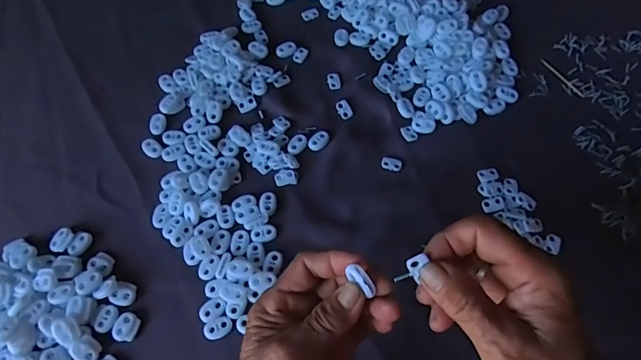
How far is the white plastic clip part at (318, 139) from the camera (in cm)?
43.0
